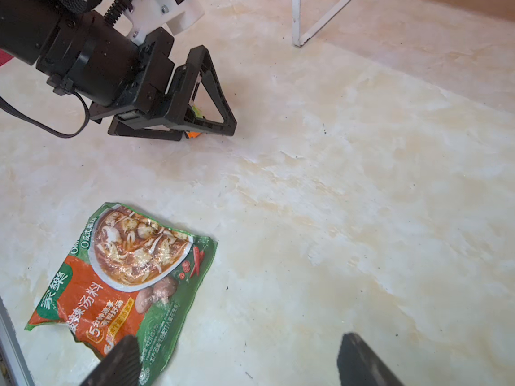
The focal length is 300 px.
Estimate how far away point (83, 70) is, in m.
0.220
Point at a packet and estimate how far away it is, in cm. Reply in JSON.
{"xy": [124, 283], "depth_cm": 26.5}
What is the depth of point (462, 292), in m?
0.230
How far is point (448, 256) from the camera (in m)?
0.244
